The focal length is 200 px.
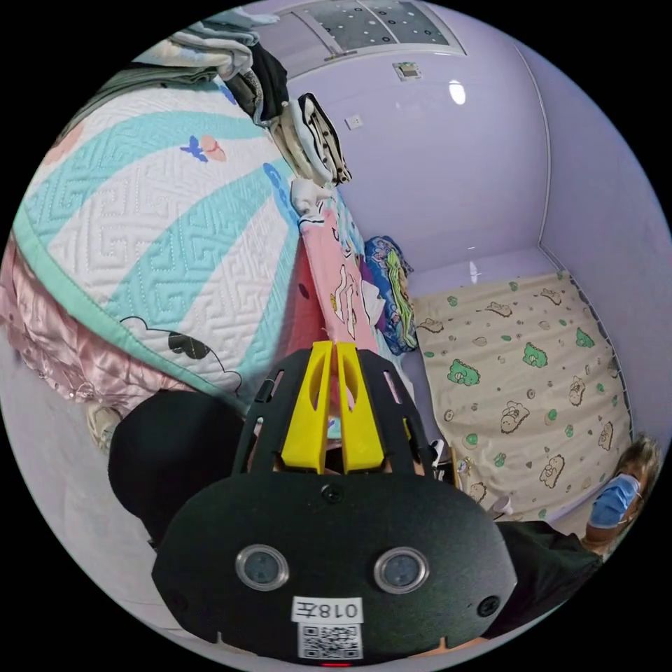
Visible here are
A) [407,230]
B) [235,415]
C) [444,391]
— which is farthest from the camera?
[407,230]

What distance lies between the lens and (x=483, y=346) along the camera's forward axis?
1644 millimetres

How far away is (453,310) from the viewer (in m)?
1.99

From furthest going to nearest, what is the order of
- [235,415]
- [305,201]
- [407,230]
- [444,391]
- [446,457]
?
[407,230]
[444,391]
[446,457]
[305,201]
[235,415]

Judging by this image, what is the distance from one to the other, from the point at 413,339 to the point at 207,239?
2021 mm

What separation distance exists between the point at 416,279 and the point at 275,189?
2447 millimetres

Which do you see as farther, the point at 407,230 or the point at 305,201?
the point at 407,230

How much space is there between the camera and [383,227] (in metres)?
2.00

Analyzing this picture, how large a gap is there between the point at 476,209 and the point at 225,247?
2734 millimetres

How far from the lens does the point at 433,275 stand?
241.1 cm

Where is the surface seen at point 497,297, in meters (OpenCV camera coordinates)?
(1.837, -0.509, 1.805)

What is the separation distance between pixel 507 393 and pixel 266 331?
2042 millimetres

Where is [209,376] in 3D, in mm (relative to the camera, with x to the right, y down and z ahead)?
(-166, 45, 220)

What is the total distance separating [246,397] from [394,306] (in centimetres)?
155.2

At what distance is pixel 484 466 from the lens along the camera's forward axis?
1202mm

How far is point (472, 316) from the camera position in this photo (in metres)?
1.84

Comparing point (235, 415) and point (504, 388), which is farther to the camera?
point (504, 388)

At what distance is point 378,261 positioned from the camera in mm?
1910

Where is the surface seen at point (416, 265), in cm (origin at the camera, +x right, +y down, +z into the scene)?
(106.0, -104.1, 245.5)

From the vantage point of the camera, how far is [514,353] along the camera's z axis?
4.840 ft

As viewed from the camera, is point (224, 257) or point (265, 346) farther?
point (265, 346)

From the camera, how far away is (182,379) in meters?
0.20

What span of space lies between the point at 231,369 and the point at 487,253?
325.6 cm
